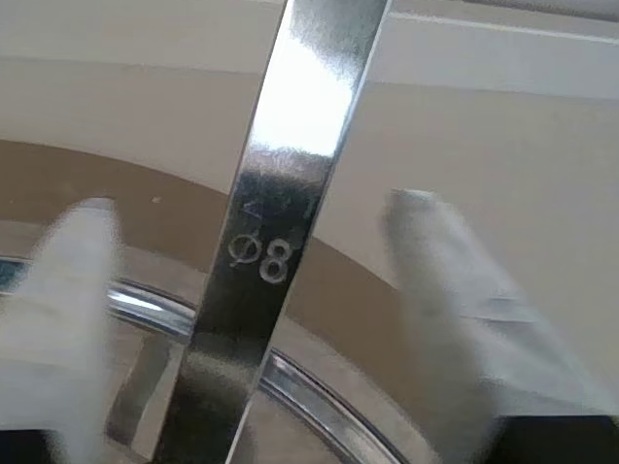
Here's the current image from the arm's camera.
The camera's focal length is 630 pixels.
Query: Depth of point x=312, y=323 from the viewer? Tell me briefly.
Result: From where the picture was taken, point x=312, y=323 is about 6.8 inches away.
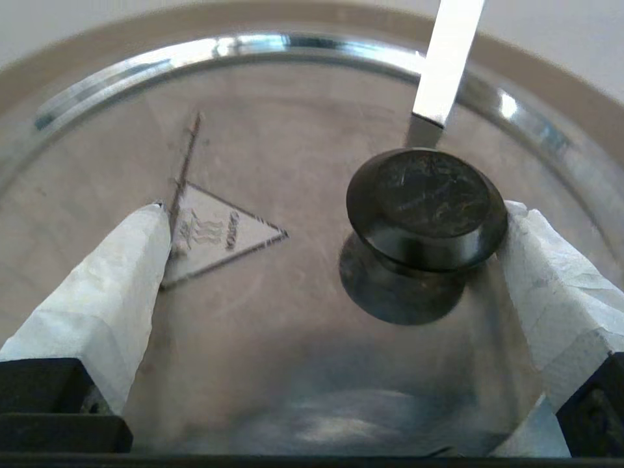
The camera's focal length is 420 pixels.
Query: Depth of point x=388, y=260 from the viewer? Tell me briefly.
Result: From where the picture was taken, point x=388, y=260 is about 4.7 inches away.
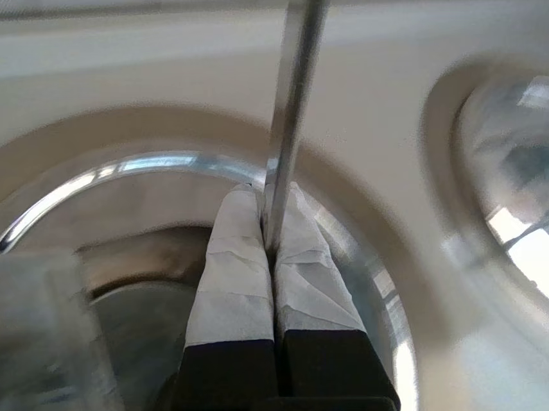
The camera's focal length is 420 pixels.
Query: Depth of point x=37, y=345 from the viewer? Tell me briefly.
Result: From where the picture was taken, point x=37, y=345 is about 7.4 inches away.
